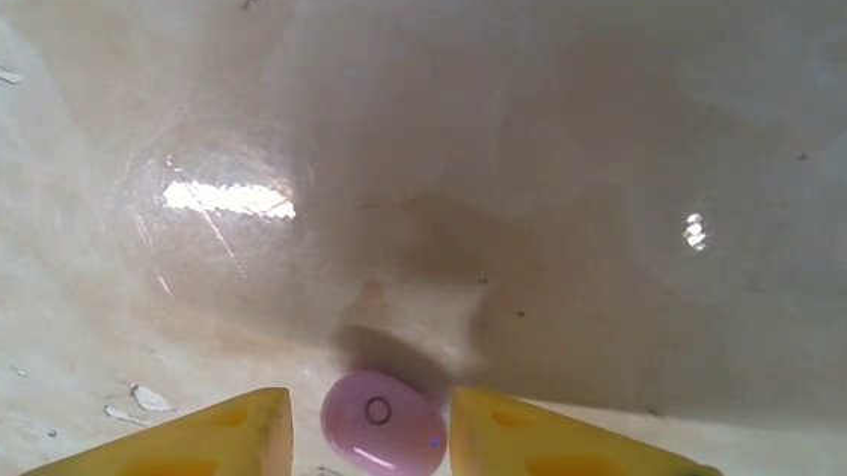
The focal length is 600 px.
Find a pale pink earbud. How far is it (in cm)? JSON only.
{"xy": [383, 427], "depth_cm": 9.3}
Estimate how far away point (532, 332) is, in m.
0.090
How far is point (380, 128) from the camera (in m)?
0.081
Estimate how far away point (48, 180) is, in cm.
10.0
